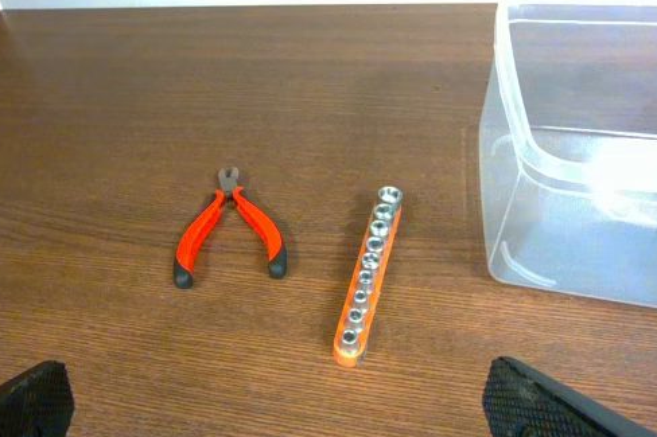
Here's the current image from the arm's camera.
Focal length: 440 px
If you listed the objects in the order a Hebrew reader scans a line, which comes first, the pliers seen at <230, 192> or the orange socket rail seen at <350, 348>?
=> The orange socket rail.
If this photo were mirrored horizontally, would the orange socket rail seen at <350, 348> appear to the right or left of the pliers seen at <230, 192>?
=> Left.
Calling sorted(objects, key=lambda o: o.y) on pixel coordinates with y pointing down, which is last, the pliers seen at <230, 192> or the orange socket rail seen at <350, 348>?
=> The orange socket rail.
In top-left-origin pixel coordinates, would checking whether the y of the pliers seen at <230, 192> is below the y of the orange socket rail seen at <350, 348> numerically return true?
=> Yes.
